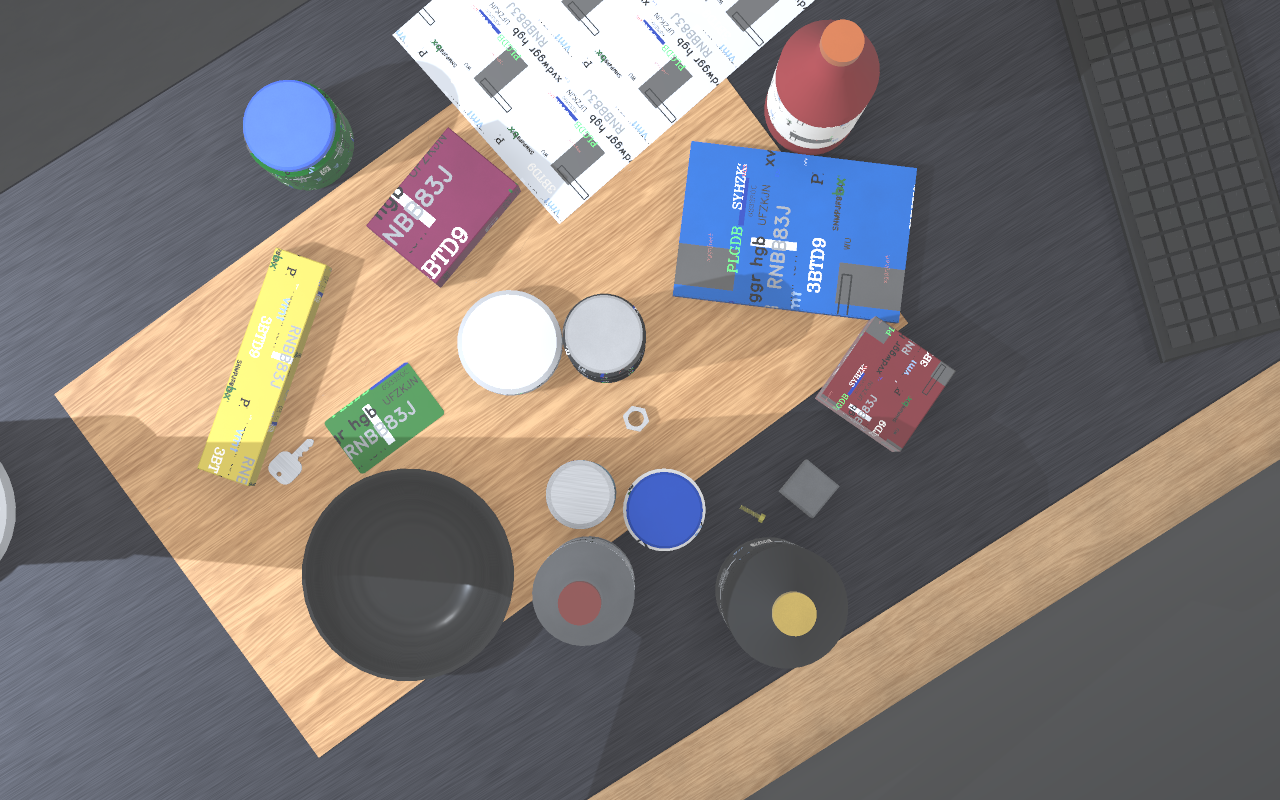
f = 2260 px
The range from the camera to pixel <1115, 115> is 1.9 m.
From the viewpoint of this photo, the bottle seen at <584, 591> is 1.6 m away.
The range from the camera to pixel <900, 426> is 1.8 m.
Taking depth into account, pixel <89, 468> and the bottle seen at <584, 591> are 0.5 m apart.
